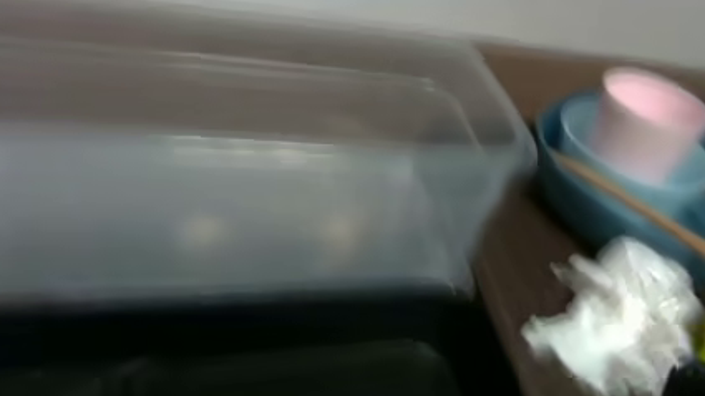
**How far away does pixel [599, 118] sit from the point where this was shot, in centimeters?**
35.8

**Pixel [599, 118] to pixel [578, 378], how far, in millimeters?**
182

